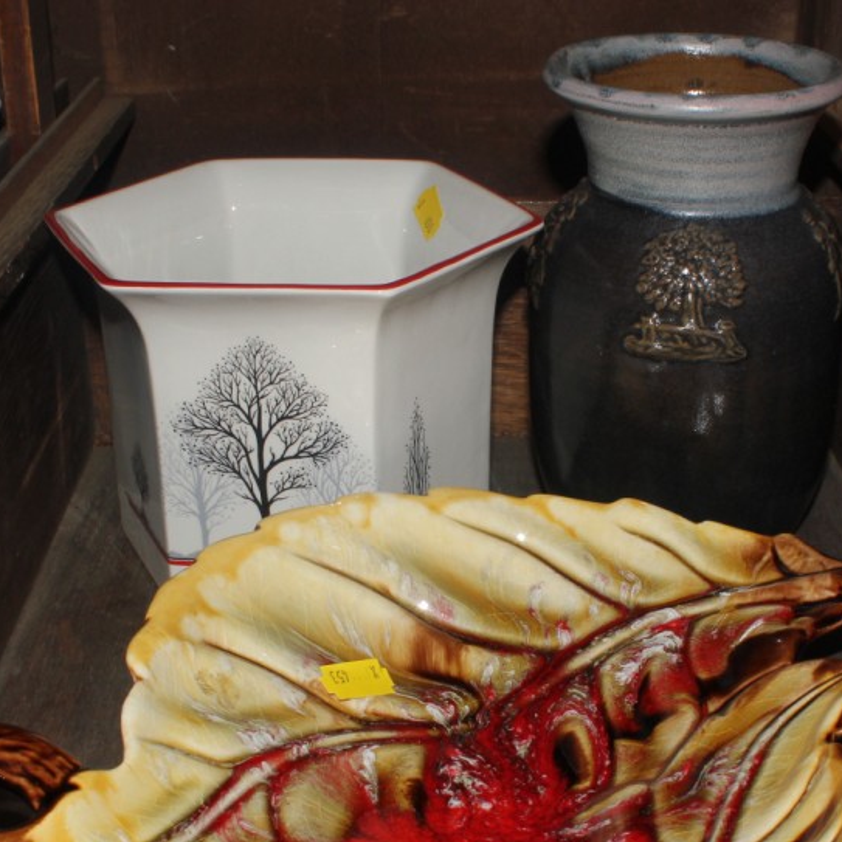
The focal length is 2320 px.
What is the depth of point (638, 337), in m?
0.991
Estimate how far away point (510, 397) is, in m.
1.241
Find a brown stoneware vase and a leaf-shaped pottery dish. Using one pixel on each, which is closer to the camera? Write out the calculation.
Brown stoneware vase: at (689, 281), depth ≈ 98.0 cm
Leaf-shaped pottery dish: at (413, 817), depth ≈ 85.4 cm
Comparison: 85.4 < 98.0
Closer to the camera: leaf-shaped pottery dish
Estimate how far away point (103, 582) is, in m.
1.074
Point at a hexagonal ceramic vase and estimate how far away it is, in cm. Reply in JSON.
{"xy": [290, 335], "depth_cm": 96.0}
